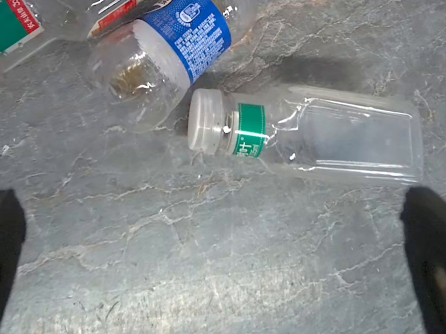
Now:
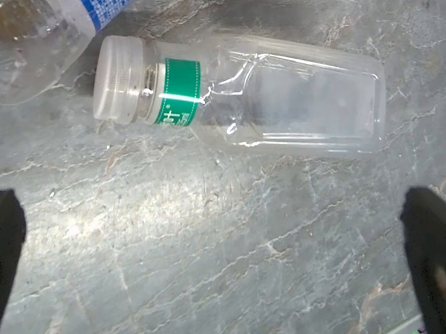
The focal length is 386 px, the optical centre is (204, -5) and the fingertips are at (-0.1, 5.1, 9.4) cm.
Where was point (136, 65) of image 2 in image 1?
[218, 108]
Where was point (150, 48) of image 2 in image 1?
[227, 97]
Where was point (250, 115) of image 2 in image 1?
[305, 147]
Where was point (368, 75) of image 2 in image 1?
[403, 115]
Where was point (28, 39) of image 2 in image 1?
[144, 92]
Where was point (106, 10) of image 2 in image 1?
[197, 68]
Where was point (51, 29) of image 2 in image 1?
[158, 85]
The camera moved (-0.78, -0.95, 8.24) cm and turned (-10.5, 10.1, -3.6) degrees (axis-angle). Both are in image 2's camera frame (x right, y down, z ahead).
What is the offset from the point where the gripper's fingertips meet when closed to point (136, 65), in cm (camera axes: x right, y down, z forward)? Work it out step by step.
Same point in image 1: (218, 108)
Lens distortion: small, but non-square pixels can throw off triangulation
Depth by eye ≈ 18.7 cm
Right of the camera ≈ -3.3 cm
Down from the camera ≈ 3.2 cm
From the fingertips = (right, down, depth) - fingertips = (-3.3, 3.2, 18.7) - (-0.1, 5.1, 9.4) = (-3.2, -1.9, 9.3) cm
Between the fingers? no
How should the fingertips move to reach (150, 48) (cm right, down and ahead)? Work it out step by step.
Same point in image 1: (227, 97)
Lens distortion: small, but non-square pixels can throw off triangulation
Depth by eye ≈ 19.8 cm
Right of the camera ≈ -2.7 cm
Down from the camera ≈ 2.5 cm
From the fingertips = (right, down, depth) - fingertips = (-2.7, 2.5, 19.8) - (-0.1, 5.1, 9.4) = (-2.6, -2.6, 10.4) cm
Between the fingers? no
